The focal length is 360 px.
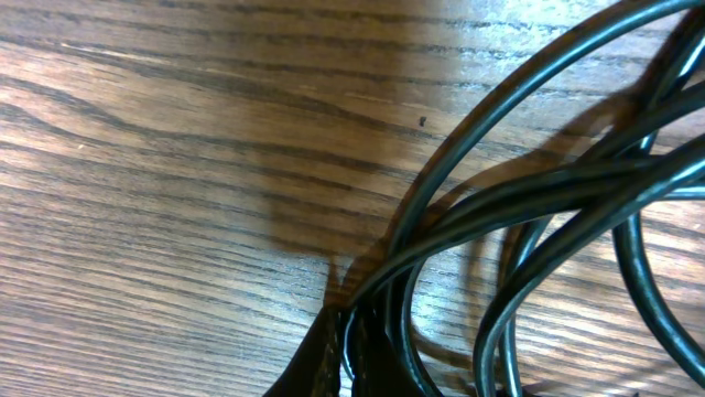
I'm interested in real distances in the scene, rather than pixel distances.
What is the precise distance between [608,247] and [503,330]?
0.031 m

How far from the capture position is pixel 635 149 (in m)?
0.068

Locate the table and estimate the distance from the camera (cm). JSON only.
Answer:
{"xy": [143, 165], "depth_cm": 8.1}

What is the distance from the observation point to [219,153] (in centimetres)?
7.9

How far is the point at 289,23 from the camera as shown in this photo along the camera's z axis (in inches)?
2.61

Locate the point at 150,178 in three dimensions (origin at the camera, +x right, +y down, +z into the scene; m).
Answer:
(-0.047, -0.005, 0.083)

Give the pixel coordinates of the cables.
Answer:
(551, 188)

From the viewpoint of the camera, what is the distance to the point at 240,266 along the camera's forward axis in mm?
91

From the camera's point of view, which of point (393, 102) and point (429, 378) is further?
point (429, 378)

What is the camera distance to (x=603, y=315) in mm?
88

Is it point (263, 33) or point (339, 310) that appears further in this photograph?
point (339, 310)

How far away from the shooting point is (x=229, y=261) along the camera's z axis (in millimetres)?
91

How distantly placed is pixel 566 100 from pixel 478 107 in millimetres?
16

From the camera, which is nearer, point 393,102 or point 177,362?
point 393,102

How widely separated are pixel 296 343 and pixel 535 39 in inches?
3.68

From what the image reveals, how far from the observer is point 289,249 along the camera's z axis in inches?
3.46

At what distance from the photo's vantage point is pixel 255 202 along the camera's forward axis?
0.083 m

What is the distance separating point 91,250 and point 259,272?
4.5 centimetres

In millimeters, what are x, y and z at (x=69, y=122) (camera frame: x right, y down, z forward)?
(-63, -17, 78)
